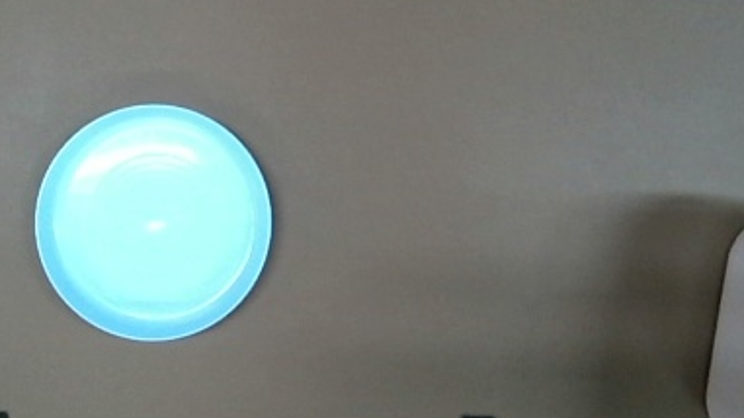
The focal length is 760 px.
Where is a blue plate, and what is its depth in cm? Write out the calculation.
Position in the image: (151, 202)
Edges: (36, 223), (270, 223)
Apparent span = 270 - 36 = 234 px
True span ≈ 18.5 cm
Distance = focal length * true span / apparent span = 760 * 18.5 / 234 = 60.1 cm
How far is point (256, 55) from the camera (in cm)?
61.7
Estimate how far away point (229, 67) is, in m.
0.616
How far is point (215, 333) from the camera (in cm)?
60.9
